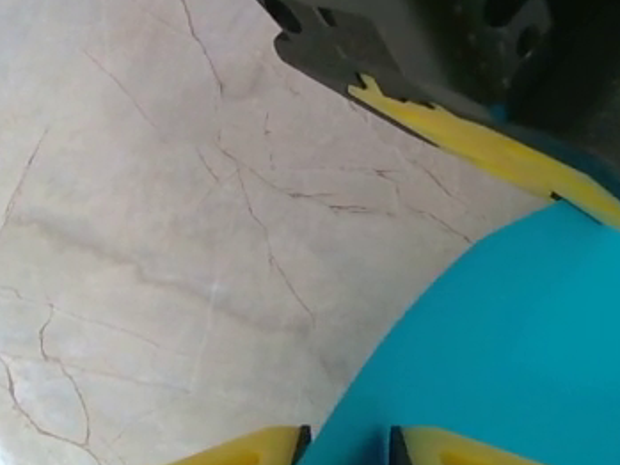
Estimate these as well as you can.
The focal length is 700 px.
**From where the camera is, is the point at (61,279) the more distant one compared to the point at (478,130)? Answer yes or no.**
Yes

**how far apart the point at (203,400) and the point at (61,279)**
Approximately 3.8 cm

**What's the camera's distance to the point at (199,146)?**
Approximately 14.9 cm

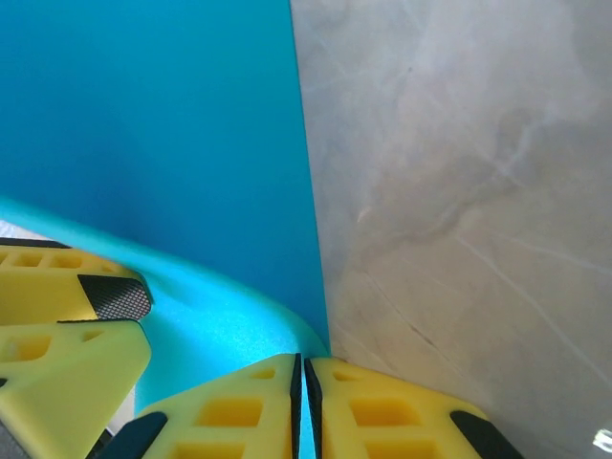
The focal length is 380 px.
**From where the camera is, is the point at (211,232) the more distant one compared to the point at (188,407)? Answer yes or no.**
Yes

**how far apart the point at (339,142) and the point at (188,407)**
Approximately 5.1 cm

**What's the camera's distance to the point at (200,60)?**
Approximately 6.3 cm

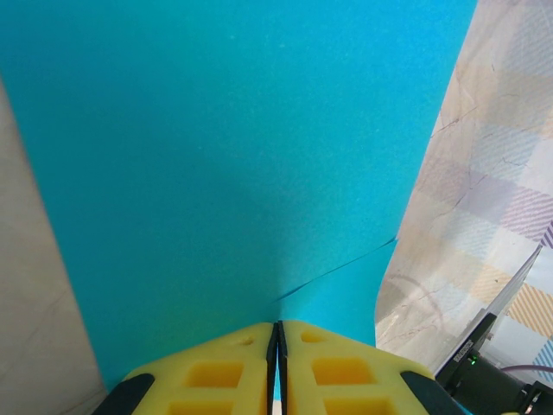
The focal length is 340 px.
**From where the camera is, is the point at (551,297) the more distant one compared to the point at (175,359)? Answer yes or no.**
Yes

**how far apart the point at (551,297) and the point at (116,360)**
Approximately 76.8 cm

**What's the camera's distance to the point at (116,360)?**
Approximately 6.2 cm

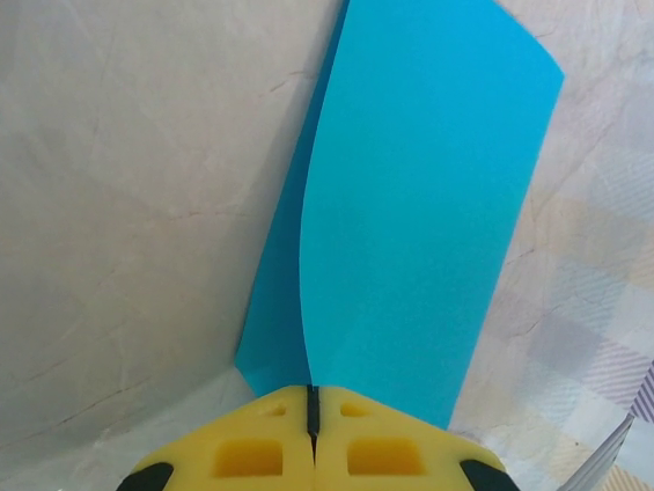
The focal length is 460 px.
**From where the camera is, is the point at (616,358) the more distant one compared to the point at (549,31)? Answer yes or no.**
Yes

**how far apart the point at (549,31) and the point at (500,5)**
Approximately 3.1 cm

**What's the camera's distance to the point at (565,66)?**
Approximately 15.5 cm

